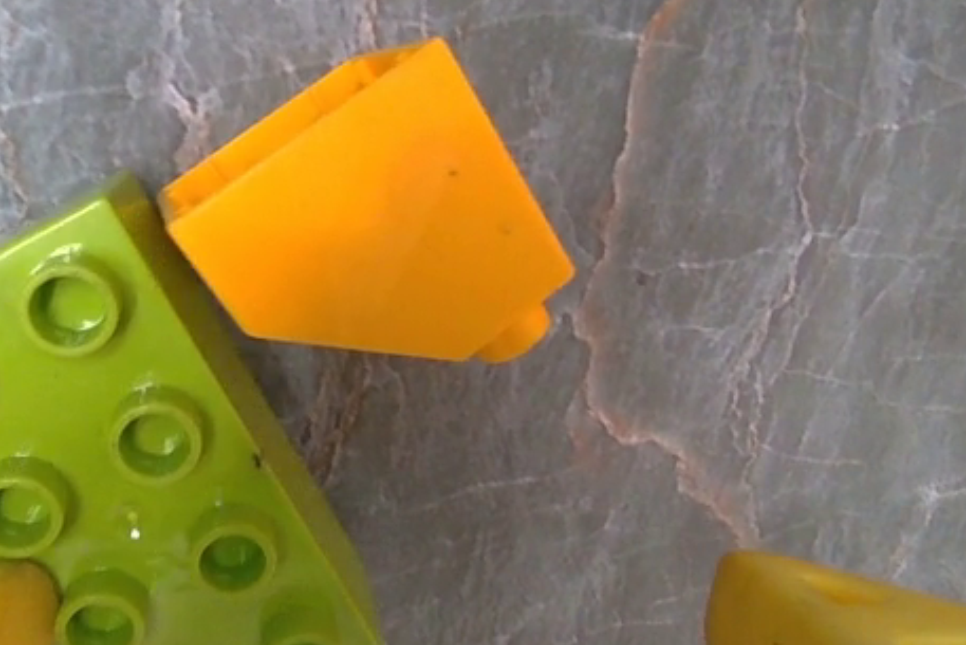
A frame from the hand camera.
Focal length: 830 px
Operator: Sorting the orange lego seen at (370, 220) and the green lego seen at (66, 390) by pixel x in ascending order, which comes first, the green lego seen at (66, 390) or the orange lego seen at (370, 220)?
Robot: the green lego
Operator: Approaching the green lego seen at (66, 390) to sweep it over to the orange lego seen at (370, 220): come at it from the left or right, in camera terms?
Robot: left
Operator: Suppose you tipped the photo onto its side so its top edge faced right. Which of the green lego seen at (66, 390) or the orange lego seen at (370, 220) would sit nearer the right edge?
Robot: the orange lego
